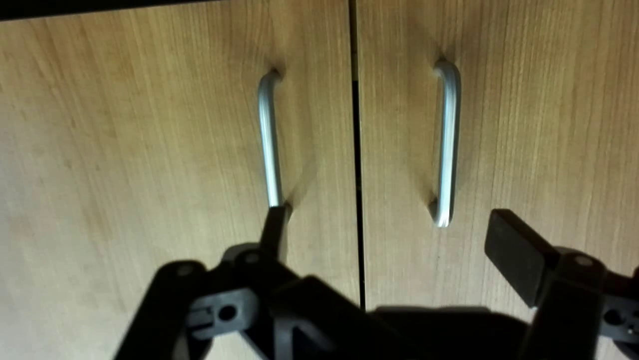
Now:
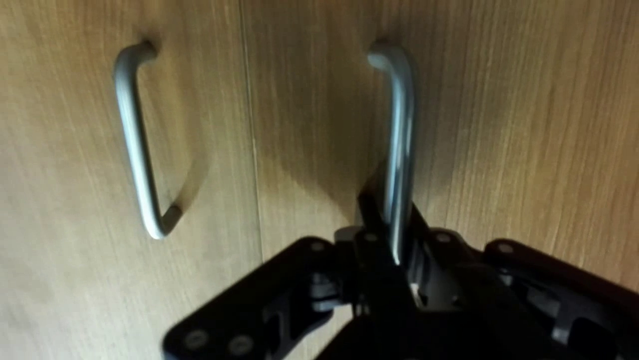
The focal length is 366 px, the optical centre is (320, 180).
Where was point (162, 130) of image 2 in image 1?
[288, 140]
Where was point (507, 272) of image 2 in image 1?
on the gripper
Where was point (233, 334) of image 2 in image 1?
on the gripper
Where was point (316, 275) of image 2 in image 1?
on the gripper
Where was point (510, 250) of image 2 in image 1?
on the gripper
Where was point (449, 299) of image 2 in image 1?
on the gripper
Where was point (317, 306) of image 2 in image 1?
on the gripper
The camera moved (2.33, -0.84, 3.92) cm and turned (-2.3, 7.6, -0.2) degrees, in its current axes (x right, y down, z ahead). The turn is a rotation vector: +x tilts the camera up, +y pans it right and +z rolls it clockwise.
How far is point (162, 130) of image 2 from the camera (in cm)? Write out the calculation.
Match in image 1: (288, 140)
Lens distortion: small
Without the rotation = (288, 140) rotated by (2.3, -7.6, 0.2) degrees = (238, 124)
Shift in x = 238 - 162 = 76 px
Pixels from centre = 238 - 320 = -82 px
Depth = (focal length · move right - pixels from centre · move ahead) / shift = (366 · 2.33 - (-82) · 3.92) / 76 = (852.78 - (-321.44)) / 76 = 1174.22 / 76 = 15.5 cm
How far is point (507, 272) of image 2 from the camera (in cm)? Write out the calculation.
Match in image 1: it moves with the camera, so can't triangulate
Depth ≈ 11.3 cm
